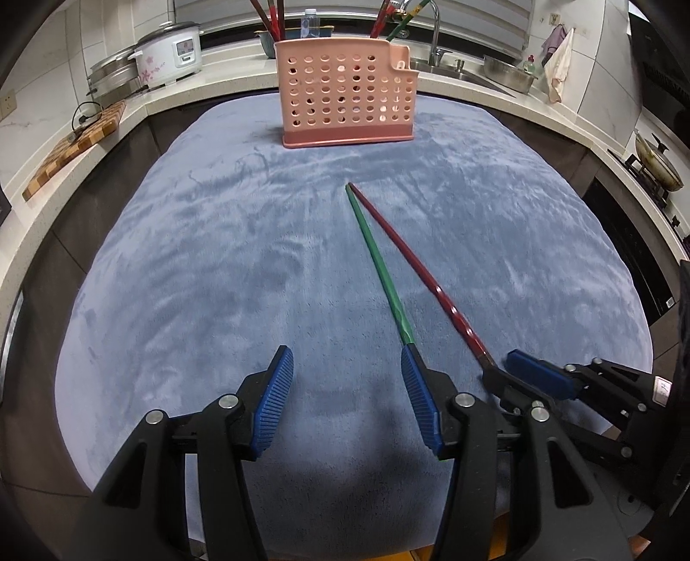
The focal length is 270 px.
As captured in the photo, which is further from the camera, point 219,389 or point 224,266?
point 224,266

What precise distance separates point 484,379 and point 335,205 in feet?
0.633

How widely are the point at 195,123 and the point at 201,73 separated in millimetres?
456

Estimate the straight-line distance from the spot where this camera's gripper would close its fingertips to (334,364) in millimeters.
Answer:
35

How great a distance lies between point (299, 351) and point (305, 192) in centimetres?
16.0

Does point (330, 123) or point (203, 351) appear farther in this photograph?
point (330, 123)

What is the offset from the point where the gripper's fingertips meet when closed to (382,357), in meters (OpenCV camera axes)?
(0.024, 0.014, 0.032)

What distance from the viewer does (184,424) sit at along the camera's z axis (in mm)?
70

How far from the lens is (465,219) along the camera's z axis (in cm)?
24.1

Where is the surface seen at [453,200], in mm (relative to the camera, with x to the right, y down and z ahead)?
(114, -84, 256)

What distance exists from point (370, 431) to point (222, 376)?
3.85 inches

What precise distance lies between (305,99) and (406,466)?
0.366 m

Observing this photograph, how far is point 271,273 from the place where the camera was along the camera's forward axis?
194 mm

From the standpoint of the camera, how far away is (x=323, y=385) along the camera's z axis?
0.151 m

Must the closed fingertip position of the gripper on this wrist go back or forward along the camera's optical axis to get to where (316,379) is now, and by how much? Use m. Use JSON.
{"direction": "forward", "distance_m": 0.023}

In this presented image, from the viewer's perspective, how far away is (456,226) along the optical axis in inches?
9.22

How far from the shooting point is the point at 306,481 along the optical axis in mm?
116

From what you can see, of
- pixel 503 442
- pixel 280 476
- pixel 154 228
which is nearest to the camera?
pixel 503 442

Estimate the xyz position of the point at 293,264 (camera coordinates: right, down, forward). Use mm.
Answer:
(-40, -12, 200)

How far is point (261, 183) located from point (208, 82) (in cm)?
51.8

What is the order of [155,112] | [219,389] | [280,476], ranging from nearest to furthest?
1. [280,476]
2. [219,389]
3. [155,112]

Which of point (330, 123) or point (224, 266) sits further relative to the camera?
point (330, 123)

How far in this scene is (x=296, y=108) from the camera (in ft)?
0.893

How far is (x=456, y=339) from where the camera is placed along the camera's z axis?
170 millimetres

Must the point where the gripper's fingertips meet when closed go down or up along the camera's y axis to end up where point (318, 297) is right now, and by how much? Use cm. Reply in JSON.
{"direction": "up", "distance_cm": 2.3}

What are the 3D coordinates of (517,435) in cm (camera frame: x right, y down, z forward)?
(5.7, 5.1, 6.3)

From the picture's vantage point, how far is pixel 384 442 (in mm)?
132
